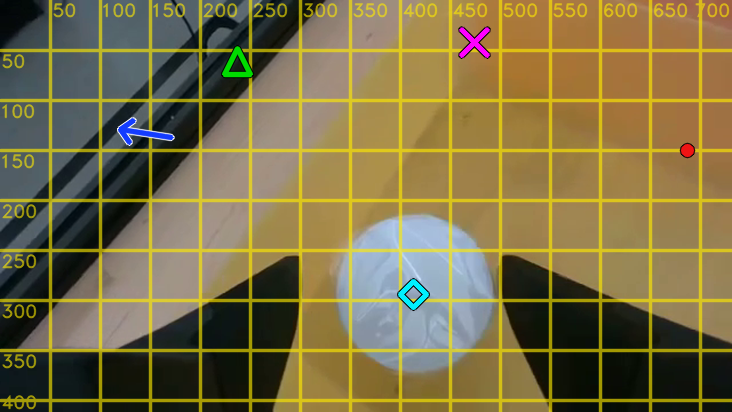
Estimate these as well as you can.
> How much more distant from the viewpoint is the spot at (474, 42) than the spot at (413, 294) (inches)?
Around 3.0 inches
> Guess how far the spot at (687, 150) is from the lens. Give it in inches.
Around 6.5 inches
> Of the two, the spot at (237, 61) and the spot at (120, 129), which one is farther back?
The spot at (120, 129)
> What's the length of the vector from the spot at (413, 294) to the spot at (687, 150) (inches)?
Around 6.0 inches
